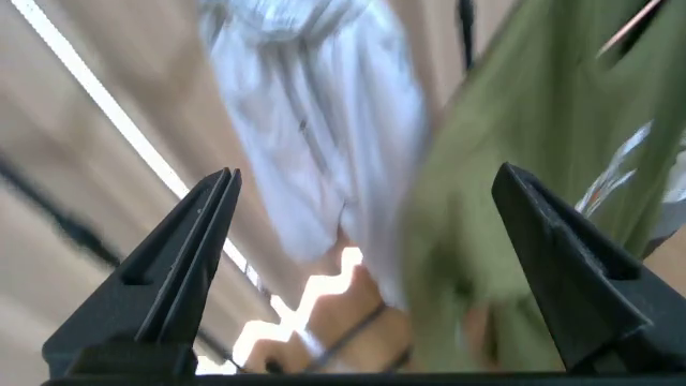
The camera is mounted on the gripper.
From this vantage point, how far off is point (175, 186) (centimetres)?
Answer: About 71.4 cm.
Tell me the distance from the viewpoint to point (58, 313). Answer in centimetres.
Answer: About 69.2 cm.
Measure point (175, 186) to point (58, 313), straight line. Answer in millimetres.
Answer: About 347 mm.
